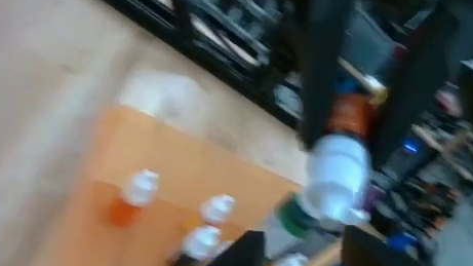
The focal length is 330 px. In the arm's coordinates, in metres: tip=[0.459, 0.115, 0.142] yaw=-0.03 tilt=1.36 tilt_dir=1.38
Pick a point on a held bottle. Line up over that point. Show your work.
Held bottle: at (338, 180)
Where the gripper would land: (304, 238)
Offset right in the picture ≈ -0.010 m (measured parallel to the ground, though from here the point appears right of the landing spot)
Offset up in the picture ≈ -0.003 m
Picture right, in the arm's axes = (cos(yaw), sin(yaw)) = (cos(-0.03), sin(-0.03)) = (1.000, -0.030)
Picture up, in the arm's axes = (-sin(yaw), cos(yaw)) = (0.030, 1.000)
Move = offset right × picture right + offset up × picture up = -0.010 × (1.000, -0.030) + (-0.003) × (0.030, 1.000) = (-0.010, -0.003) m
Target = tip + move = (0.459, 0.115) + (-0.010, -0.003) = (0.449, 0.112) m
Length of the move = √((-0.010)² + (-0.003)²) = 0.010 m
Lined up before the move (within 0.02 m)? 0.010 < 0.02, so yes
